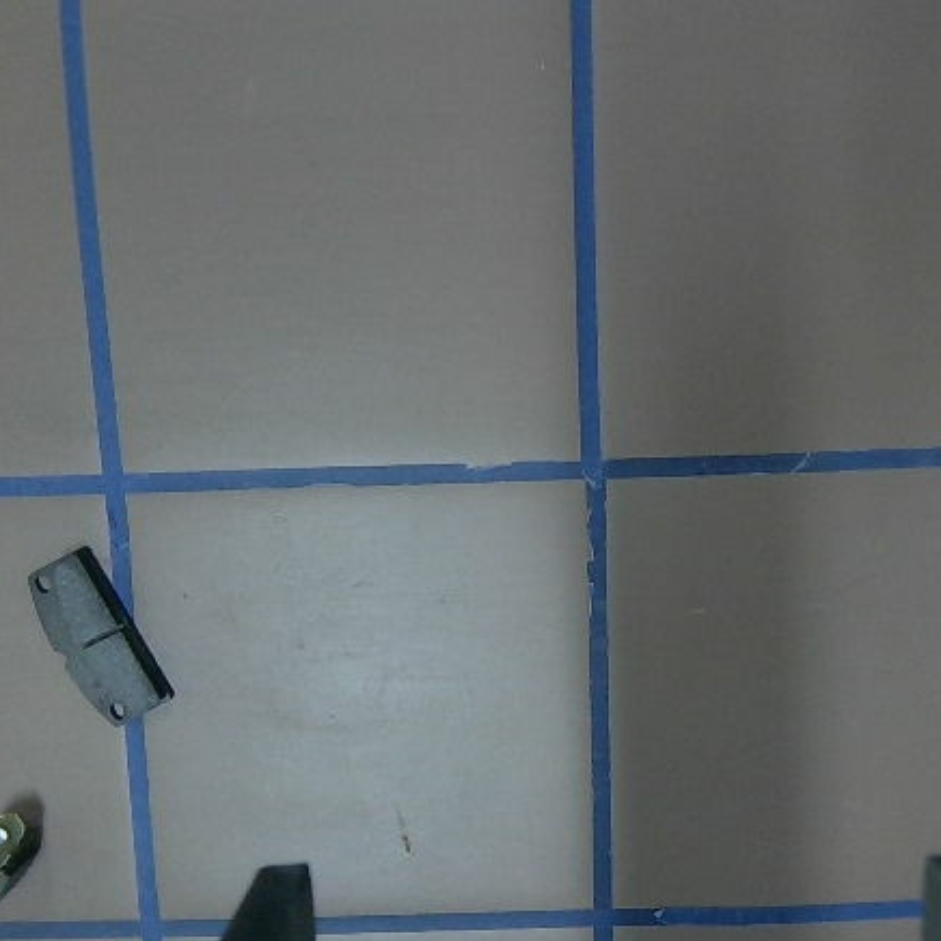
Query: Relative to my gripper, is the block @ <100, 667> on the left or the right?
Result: left
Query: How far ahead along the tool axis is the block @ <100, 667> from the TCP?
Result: approx. 340 millimetres
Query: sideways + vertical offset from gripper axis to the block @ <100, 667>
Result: left: 235 millimetres; down: 55 millimetres
